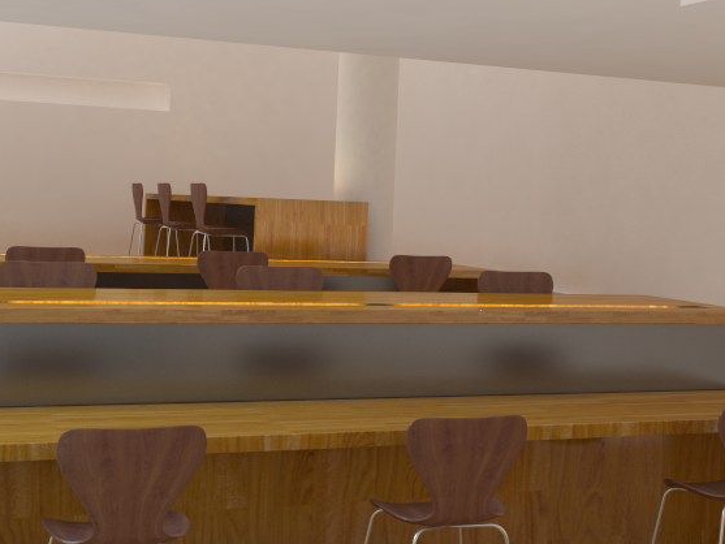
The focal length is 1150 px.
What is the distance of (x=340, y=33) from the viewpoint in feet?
5.73

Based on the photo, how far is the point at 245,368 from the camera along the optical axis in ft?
12.9

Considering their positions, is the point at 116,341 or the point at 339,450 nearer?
the point at 116,341

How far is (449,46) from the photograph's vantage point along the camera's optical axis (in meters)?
1.85

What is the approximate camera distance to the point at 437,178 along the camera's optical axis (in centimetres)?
1047

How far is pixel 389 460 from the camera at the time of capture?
411 cm

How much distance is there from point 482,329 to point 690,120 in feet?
11.9

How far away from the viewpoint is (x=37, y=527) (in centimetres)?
364

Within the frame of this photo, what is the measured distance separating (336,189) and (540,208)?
5.75 feet

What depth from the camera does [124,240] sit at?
34.6 feet

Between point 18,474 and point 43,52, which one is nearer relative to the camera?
point 18,474

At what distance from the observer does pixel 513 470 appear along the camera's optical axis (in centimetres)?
431

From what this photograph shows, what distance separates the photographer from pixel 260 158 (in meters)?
11.0

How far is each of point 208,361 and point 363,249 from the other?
370 cm

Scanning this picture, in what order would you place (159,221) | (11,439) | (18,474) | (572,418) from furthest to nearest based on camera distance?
(159,221)
(572,418)
(18,474)
(11,439)

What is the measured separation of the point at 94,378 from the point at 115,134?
277 inches

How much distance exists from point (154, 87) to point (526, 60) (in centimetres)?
915

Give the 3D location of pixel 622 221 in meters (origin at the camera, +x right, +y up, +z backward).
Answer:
(1.77, 0.35, -7.95)

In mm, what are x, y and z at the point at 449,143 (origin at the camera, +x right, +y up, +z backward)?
(776, 1144, -10274)

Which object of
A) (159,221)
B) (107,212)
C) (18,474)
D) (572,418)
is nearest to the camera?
(18,474)

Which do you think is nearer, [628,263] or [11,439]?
[11,439]

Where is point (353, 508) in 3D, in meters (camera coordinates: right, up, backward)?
(-0.03, -0.81, -4.06)

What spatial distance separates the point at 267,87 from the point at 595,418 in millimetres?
7580
